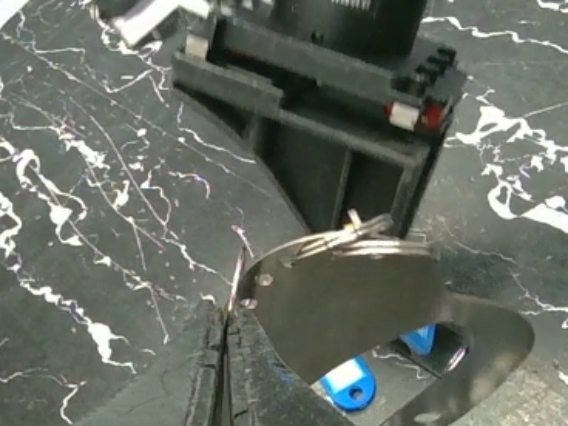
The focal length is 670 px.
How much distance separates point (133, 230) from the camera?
1.360 ft

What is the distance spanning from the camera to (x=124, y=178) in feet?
1.457

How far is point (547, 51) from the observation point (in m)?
0.386

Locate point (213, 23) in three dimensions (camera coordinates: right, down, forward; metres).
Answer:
(-0.026, -0.068, 0.242)

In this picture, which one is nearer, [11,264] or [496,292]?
[496,292]

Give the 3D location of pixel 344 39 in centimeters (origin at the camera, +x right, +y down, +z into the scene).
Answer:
(2.1, -6.1, 24.0)

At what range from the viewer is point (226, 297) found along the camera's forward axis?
0.365 m

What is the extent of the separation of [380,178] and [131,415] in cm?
19.0

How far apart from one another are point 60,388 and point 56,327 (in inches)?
1.60

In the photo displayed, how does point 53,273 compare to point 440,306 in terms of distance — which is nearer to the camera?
point 440,306

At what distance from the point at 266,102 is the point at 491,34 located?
0.706 feet

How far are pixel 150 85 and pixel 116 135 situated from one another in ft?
0.152

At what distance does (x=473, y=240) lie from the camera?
33.6 cm

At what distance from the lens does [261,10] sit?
0.262 m

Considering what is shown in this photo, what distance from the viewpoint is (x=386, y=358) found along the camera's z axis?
31.6 cm

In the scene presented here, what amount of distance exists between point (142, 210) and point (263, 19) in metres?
0.204

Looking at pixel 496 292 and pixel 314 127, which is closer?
pixel 314 127

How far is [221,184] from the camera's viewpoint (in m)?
0.411

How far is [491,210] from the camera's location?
343 millimetres

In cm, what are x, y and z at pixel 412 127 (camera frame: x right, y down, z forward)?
(4.3, -2.9, 23.3)

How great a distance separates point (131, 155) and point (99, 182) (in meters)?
0.029

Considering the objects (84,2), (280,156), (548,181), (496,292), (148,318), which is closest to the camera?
(280,156)

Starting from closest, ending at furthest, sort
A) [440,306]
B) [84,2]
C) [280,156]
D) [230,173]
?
[440,306] → [280,156] → [230,173] → [84,2]
